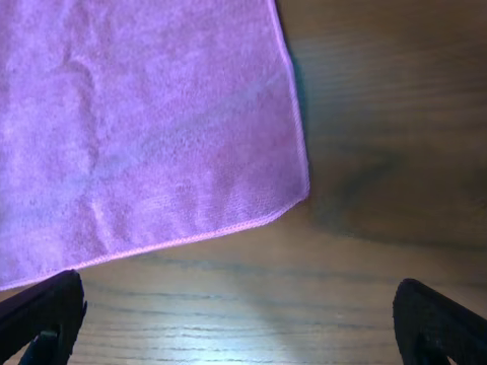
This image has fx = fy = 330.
What's the approach distance from the fingertips to the lilac cloth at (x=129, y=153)?
Answer:
Approx. 15.3 cm.
How far must the arm move sideways so the gripper is aligned with the lilac cloth?
Answer:
About 7.9 cm left.
